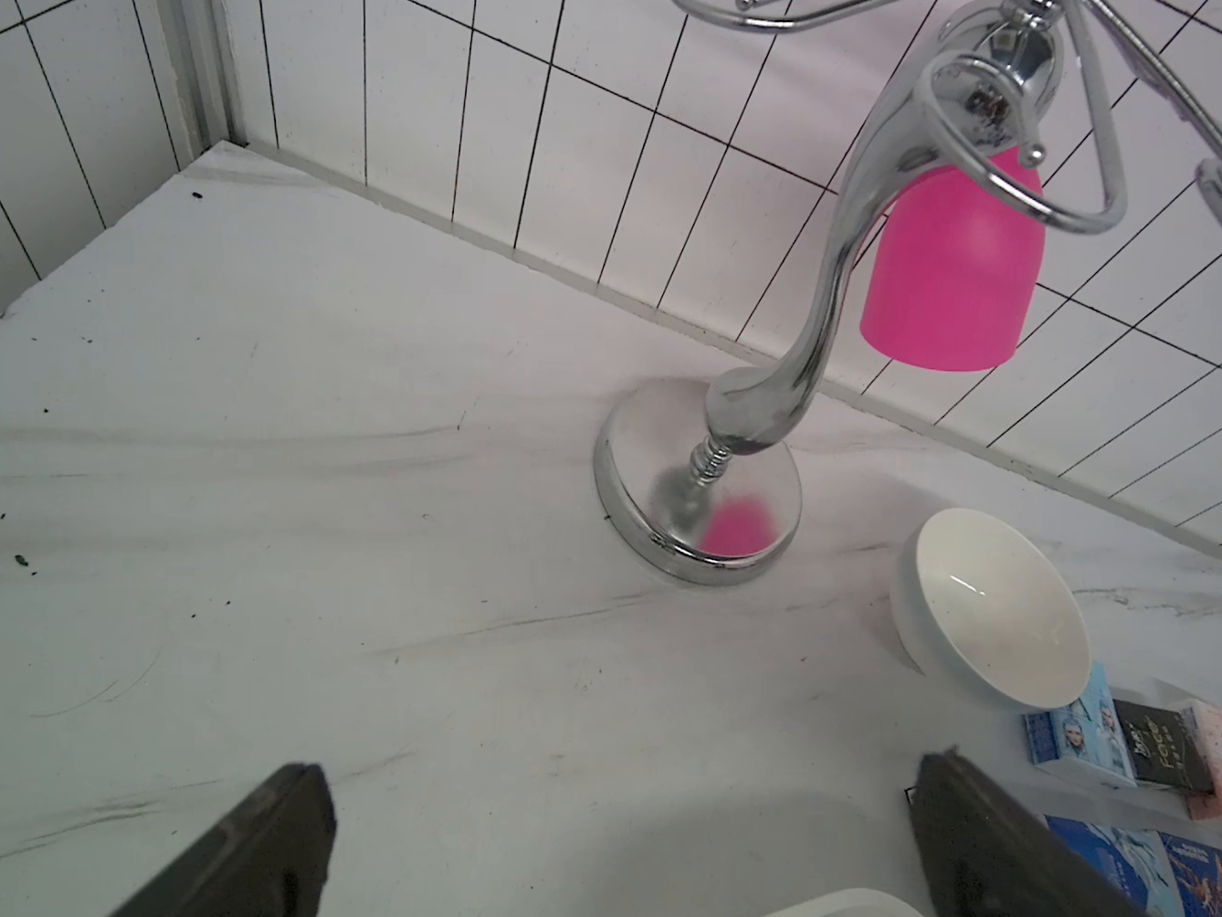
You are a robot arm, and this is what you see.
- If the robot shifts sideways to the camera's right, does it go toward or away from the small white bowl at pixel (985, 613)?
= toward
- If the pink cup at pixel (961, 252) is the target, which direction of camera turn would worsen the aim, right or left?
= left
